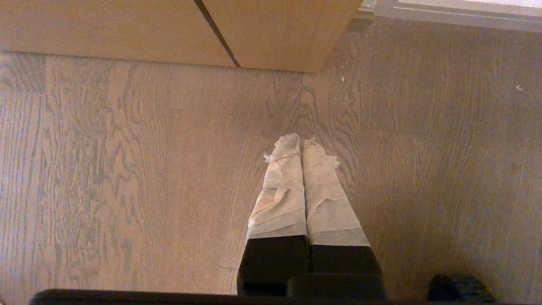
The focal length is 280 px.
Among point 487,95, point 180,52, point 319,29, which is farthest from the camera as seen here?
point 487,95

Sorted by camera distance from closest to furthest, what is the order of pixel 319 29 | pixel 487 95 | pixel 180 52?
pixel 319 29
pixel 180 52
pixel 487 95

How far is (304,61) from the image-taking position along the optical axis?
448 mm

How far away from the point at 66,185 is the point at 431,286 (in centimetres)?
79.2

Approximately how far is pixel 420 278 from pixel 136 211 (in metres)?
0.612

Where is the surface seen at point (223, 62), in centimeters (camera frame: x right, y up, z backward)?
(-8.8, 16.9, -50.0)

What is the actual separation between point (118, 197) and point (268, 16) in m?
0.488

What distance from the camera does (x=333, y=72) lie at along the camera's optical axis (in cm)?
54.6

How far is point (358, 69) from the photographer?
0.544m

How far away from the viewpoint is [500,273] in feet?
1.873

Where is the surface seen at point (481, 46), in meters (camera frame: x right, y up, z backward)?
(0.410, 0.215, -0.536)

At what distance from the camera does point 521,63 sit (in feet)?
1.764

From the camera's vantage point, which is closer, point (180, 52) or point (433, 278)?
point (180, 52)

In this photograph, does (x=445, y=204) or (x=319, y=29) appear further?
(x=445, y=204)

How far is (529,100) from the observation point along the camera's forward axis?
1.780ft

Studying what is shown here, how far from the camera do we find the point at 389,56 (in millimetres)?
541

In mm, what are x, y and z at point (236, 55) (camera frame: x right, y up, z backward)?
(-58, 164, -449)

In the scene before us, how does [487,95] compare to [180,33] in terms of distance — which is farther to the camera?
[487,95]

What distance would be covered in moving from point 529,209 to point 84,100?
36.82 inches

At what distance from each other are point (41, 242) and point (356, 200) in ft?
2.221

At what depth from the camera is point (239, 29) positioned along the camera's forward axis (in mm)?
332

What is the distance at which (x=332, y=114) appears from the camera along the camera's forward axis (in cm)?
55.2

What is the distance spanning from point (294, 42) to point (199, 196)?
0.361 meters
